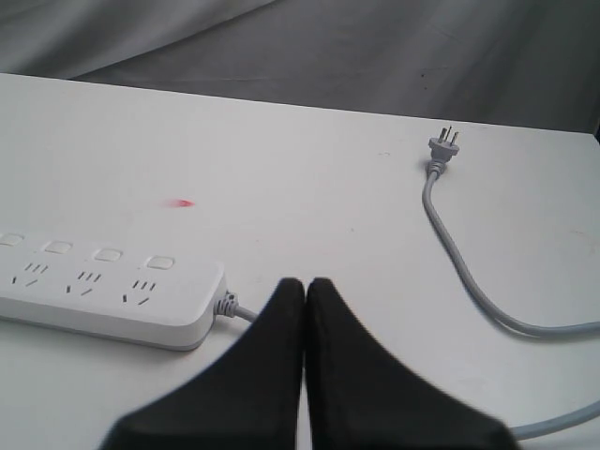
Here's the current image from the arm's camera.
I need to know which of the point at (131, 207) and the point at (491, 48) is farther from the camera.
the point at (491, 48)
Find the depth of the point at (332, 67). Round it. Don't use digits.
one hundred eighteen centimetres
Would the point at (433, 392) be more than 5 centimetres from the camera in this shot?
yes
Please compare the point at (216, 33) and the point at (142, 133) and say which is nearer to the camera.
the point at (142, 133)
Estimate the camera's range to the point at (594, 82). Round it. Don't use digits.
one hundred eleven centimetres
